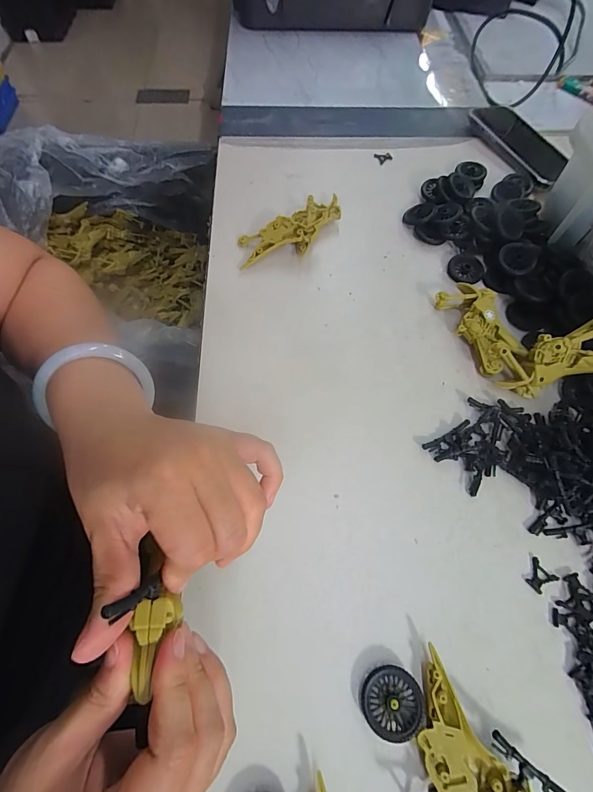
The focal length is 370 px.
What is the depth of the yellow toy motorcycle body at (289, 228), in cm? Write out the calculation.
Opposite edges: (241, 267), (340, 207)
Physical span ≈ 12.9 cm
Apparent span = √((340 - 241)² + (267 - 207)²) = 116 px
Depth = focal length · physical span / apparent span = 370 · 12.9 / 116 = 41.1 cm
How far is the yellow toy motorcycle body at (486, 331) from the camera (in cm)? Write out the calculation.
Opposite edges: (457, 284), (523, 379)
Physical span ≈ 11.2 cm
Apparent span = √((523 - 457)² + (379 - 284)²) = 116 px
Depth = focal length · physical span / apparent span = 370 · 11.2 / 116 = 35.7 cm
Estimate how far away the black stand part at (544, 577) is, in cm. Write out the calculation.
Opposite edges: (531, 556), (559, 580)
Physical span ≈ 2.7 cm
Apparent span = √((559 - 531)² + (580 - 556)²) = 37 px
Depth = focal length · physical span / apparent span = 370 · 2.7 / 37 = 27.0 cm
